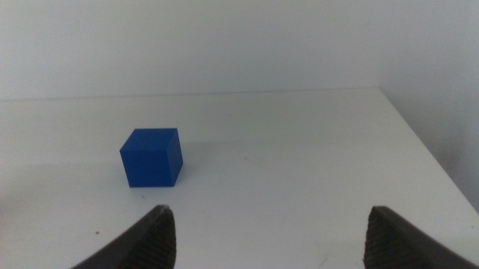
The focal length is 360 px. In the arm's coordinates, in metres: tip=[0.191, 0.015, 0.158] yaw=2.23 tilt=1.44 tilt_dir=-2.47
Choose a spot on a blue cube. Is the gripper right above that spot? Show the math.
Blue cube: at (151, 157)
Where the gripper would land: below the image
Error right in the image: about -0.120 m
Error up in the image: about 0.241 m
Image right, in the arm's axes = (cos(yaw), sin(yaw)) = (cos(2.23), sin(2.23)) = (-0.612, 0.790)
Image up, in the arm's axes = (-sin(yaw), cos(yaw)) = (-0.790, -0.612)
Move = error right * image right + error up * image up = -0.120 * (-0.612, 0.790) + 0.241 * (-0.790, -0.612) = (-0.117, -0.242) m
Target = tip + move = (0.191, 0.015) + (-0.117, -0.242) = (0.074, -0.227) m
Distance to move = sqrt((-0.117)^2 + (-0.242)^2) = 0.269 m
Lined up (within 0.02 m)? 0.269 >= 0.02, so no
